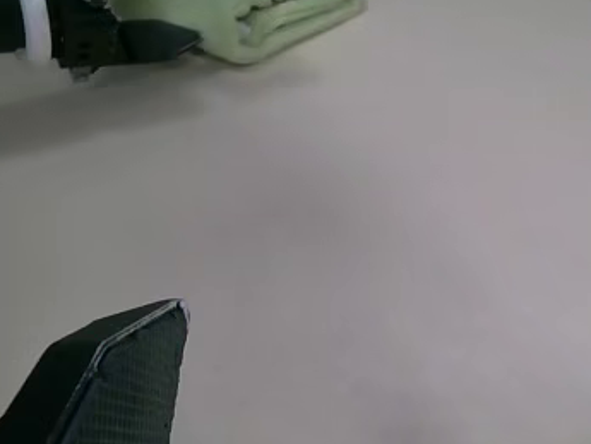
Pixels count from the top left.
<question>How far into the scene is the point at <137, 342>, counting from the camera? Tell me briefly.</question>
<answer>Close to 8.2 centimeters.</answer>
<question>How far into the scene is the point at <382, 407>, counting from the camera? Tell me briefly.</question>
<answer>Close to 24.6 centimeters.</answer>
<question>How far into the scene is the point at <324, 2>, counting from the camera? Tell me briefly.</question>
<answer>Close to 51.5 centimeters.</answer>
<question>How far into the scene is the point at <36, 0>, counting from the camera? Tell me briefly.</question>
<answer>Close to 35.9 centimeters.</answer>
